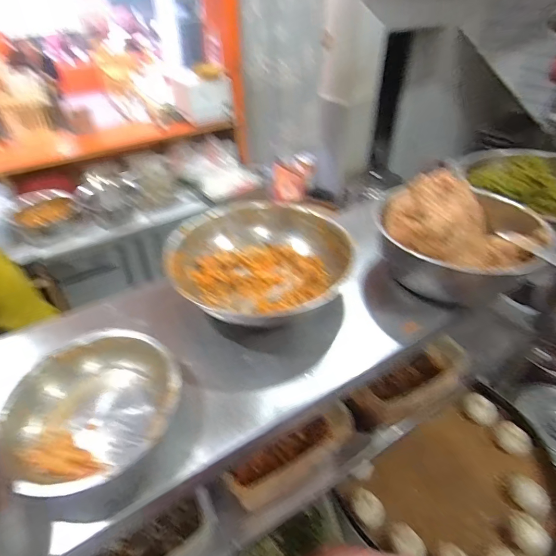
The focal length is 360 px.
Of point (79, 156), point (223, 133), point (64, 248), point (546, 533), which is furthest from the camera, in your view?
point (223, 133)

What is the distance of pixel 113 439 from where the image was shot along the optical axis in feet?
1.171

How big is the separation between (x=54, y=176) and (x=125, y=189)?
44.8 centimetres

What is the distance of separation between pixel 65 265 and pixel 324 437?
1430mm

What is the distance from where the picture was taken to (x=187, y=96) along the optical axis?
1.773 metres

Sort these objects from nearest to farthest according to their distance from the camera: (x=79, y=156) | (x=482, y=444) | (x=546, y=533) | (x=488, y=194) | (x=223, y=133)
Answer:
1. (x=488, y=194)
2. (x=546, y=533)
3. (x=482, y=444)
4. (x=79, y=156)
5. (x=223, y=133)

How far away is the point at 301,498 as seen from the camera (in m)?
0.574

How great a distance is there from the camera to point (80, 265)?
5.233ft

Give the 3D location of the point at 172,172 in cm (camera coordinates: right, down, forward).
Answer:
(-55.8, -55.8, 187.3)

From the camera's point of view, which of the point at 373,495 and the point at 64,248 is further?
the point at 64,248

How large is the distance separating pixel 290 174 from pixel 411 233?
2499 millimetres

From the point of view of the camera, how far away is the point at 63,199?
150.1 centimetres

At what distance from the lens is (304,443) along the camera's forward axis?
0.576 metres

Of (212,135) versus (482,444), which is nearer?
(482,444)

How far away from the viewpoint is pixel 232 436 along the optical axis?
368 mm

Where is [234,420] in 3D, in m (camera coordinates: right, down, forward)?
(-0.046, 0.146, 0.380)

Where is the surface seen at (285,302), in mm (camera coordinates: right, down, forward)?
(9, 32, 498)

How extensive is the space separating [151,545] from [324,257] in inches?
17.94

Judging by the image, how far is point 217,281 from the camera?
534mm

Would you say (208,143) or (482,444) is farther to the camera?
(208,143)

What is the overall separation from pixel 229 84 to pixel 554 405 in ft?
5.825

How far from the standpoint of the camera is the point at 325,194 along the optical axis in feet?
8.865

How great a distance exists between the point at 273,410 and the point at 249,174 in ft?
5.145
